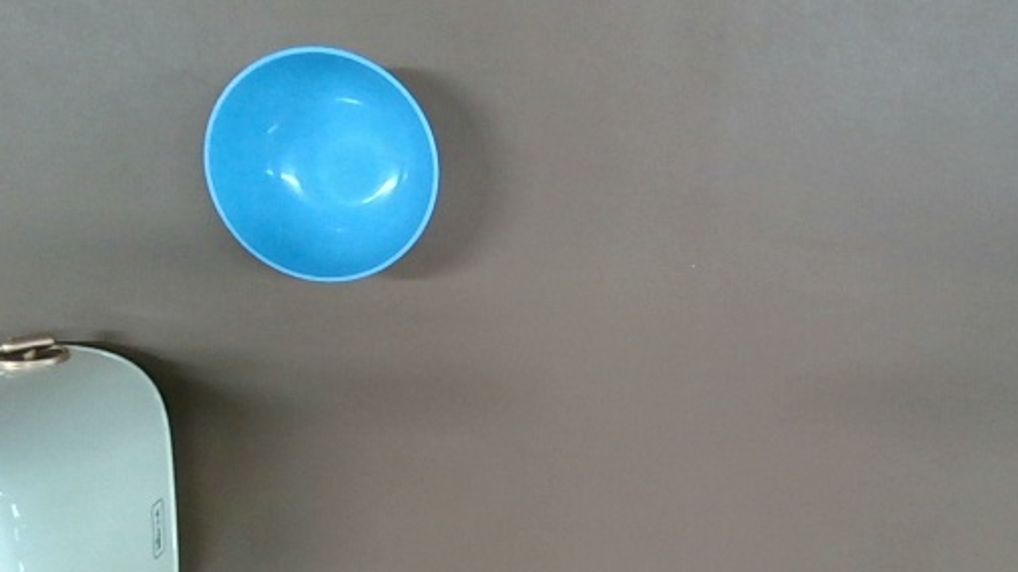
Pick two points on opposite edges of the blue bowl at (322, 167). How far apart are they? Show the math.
Physical span ≈ 13.6 cm
Edge pixels: (322, 47), (322, 279)
Span in the image = 279 - 47 = 232 px
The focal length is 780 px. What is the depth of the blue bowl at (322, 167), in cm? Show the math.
Distance from the camera = focal length · physical span / span in the image = 780 · 13.6 / 232 = 45.7 cm
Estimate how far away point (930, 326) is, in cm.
54.4
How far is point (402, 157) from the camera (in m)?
0.490
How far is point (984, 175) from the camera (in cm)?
51.8
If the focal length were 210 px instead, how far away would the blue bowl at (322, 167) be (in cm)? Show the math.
Distance from the camera = focal length · physical span / span in the image = 210 · 13.6 / 232 = 12.3 cm
